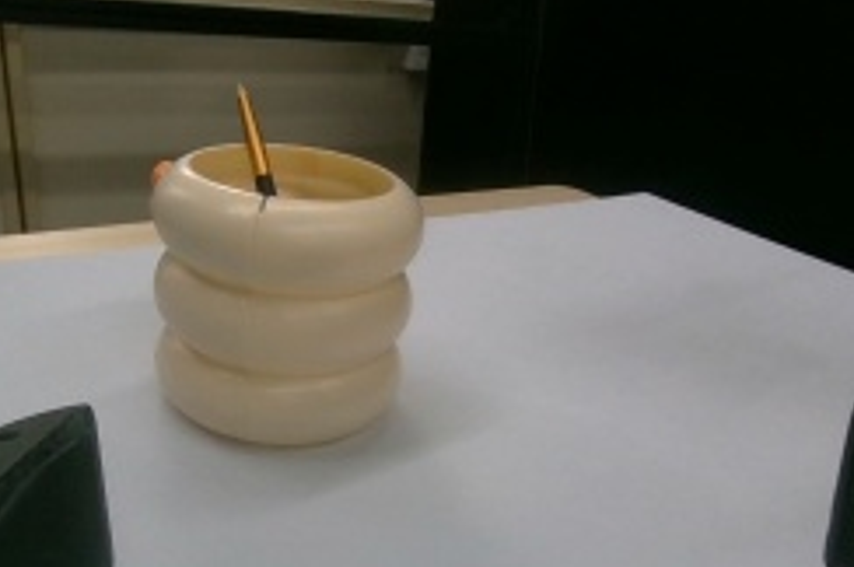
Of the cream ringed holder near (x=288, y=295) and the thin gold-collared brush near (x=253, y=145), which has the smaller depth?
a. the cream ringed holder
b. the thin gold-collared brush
a
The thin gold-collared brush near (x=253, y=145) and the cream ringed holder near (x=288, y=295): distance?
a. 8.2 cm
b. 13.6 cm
a
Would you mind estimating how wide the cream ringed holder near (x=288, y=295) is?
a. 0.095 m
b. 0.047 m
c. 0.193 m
a
